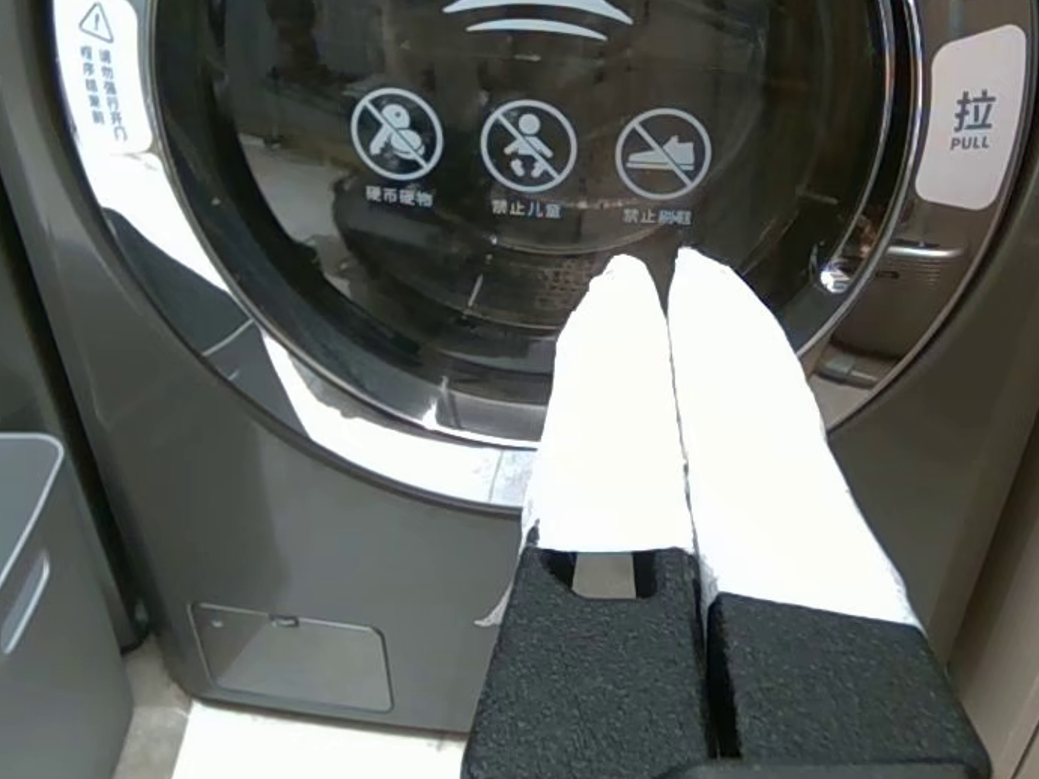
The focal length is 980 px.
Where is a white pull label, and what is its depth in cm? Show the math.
Location: (976, 92)
Endpoints: (961, 207), (984, 32)
Span in the image = sqrt((984 - 961)**2 + (207 - 32)**2) = 177 px
True span ~ 9.3 cm
Distance = focal length * true span / span in the image = 980 * 9.3 / 177 = 51.5 cm
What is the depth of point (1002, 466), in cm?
66.8
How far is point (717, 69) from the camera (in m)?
0.52
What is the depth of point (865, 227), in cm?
55.8
